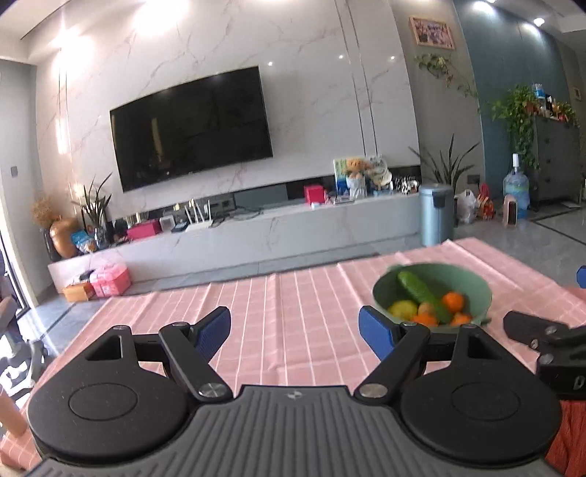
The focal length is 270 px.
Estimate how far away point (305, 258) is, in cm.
185.1
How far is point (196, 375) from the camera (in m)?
0.066
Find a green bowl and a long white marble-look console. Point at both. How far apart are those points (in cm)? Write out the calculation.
Green bowl: at (442, 279), depth ≈ 44.2 cm
Long white marble-look console: at (292, 230), depth ≈ 185.2 cm
Gap in the image plane ≈ 32.4 cm
Depth gap = 185.2 - 44.2 = 141.0 cm
Straight-line distance = √(gap in the image plane² + depth gap²) = √(32.4² + 141.0²) = 144.7 cm
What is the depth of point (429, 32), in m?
1.612
